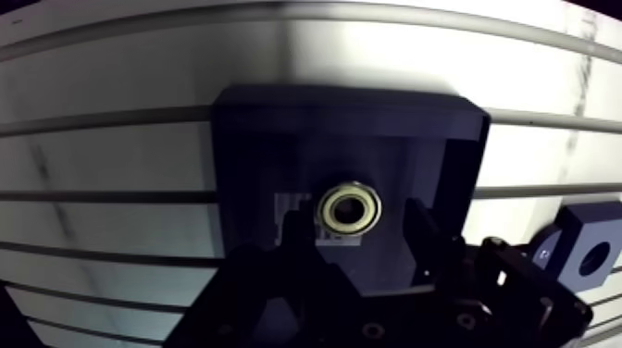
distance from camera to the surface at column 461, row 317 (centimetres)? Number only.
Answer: 8.1
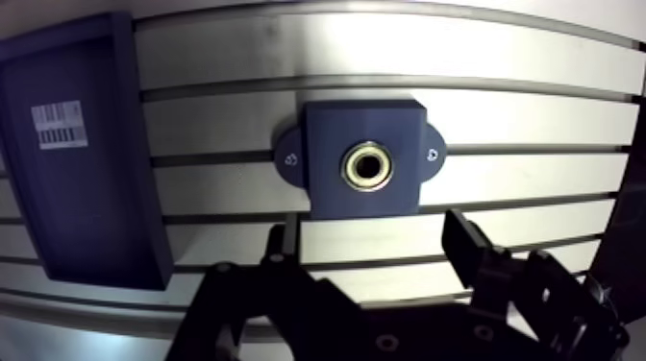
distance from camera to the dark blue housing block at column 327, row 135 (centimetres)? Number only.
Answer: 22.2
